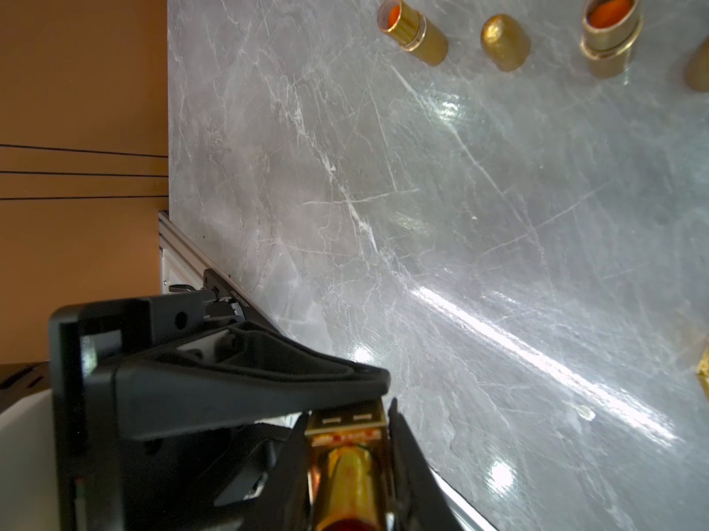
Tell me the distance from the viewpoint to the single gold lipstick at (344,459). Use m. Leave out the unit. -> 0.077
Tell me the distance from the viewpoint to the spot at pixel (500,283). Use m. Leave out the unit. -> 0.203
Tell me the distance from the viewpoint to the spot at pixel (208,255). Use m. Leave out the unit. -> 0.481
Tell me the distance from the viewpoint to the spot at pixel (430,70). Use m. Leave out the unit. -> 0.208
Tell me the distance from the viewpoint to the spot at pixel (53,289). Use m. Leave out the unit. -> 0.515
Tell me the distance from the viewpoint to the spot at pixel (92,218). Use m. Leave out the unit. -> 0.517
Nearer to camera: the spot at pixel (142,48), or the spot at pixel (19,86)? -> spot at pixel (19,86)
What is the Euclidean distance between the spot at pixel (142,48) and the single gold lipstick at (344,459), in m? Leave out the unit. -> 0.636
